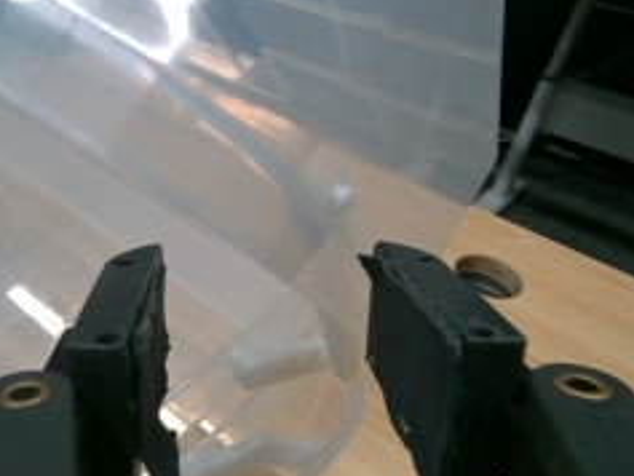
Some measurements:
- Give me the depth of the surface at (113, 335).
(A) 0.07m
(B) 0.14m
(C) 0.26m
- (A) 0.07m
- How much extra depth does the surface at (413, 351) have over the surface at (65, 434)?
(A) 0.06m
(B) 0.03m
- (B) 0.03m
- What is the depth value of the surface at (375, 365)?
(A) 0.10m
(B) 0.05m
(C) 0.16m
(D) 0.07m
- (A) 0.10m
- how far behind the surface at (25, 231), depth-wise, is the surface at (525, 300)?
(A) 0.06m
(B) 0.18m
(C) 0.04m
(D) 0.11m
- (A) 0.06m
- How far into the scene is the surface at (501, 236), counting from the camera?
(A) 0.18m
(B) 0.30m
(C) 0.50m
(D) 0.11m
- (C) 0.50m
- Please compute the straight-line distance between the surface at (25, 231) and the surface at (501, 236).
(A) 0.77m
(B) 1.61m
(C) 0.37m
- (C) 0.37m
